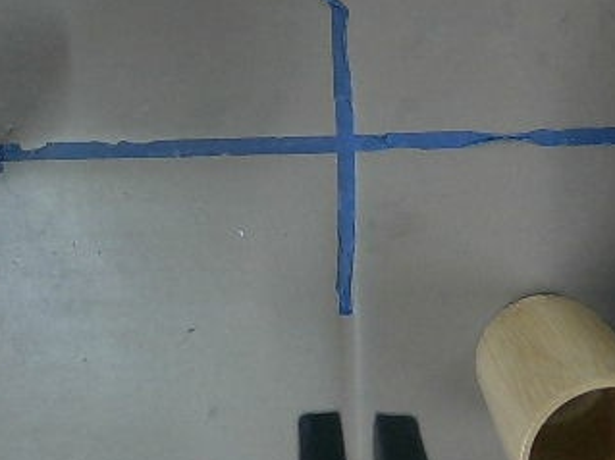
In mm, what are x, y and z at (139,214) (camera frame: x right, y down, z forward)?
(-98, -9, 521)

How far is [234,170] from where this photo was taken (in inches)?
20.18

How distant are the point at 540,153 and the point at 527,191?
0.02m

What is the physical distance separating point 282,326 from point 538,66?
21.0cm

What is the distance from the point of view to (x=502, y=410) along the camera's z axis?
454mm

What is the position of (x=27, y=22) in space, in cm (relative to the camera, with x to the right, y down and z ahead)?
(-16.0, -11.9, 49.9)

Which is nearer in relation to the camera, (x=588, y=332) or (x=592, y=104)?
(x=588, y=332)

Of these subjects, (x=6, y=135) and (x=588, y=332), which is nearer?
(x=588, y=332)

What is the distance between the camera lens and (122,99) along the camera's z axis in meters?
0.51

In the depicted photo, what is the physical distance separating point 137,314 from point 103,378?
4.5 cm

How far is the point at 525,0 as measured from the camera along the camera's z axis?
0.48 metres

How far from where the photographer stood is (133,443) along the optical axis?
55.2cm

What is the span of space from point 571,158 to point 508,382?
13.5 cm

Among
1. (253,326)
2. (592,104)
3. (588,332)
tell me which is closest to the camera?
(588,332)

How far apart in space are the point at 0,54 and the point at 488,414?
353 millimetres

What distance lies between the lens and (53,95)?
50.8cm

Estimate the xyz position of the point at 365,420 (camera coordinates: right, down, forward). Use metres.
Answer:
(0.034, 0.112, 0.543)

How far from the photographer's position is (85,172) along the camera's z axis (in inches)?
20.34

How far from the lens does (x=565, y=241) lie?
514 millimetres

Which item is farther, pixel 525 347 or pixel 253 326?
pixel 253 326

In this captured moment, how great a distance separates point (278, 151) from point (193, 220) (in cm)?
6.4

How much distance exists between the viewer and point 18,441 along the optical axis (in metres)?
0.56

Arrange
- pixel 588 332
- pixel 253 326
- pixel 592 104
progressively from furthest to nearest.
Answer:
1. pixel 253 326
2. pixel 592 104
3. pixel 588 332
